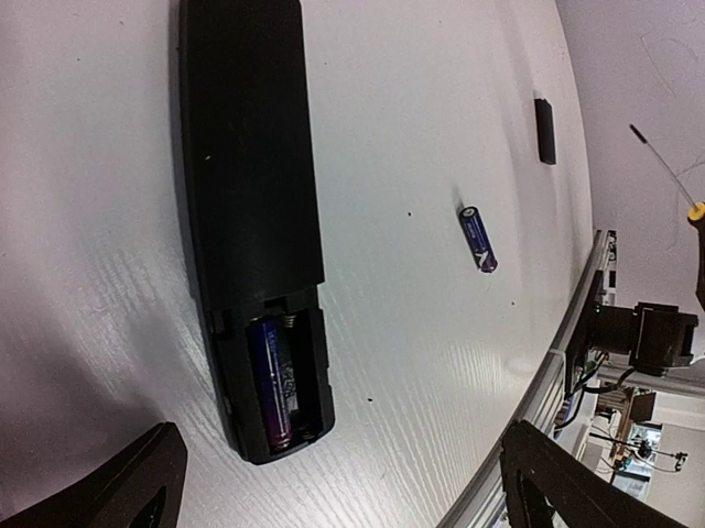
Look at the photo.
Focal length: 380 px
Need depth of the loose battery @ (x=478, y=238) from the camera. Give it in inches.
About 8 inches from the camera.
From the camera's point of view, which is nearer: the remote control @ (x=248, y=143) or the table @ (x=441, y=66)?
I'd say the remote control.
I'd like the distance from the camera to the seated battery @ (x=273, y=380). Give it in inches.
The camera is 4 inches from the seated battery @ (x=273, y=380).
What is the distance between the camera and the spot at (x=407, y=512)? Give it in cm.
19 centimeters from the camera.
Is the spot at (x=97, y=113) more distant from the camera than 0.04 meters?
yep
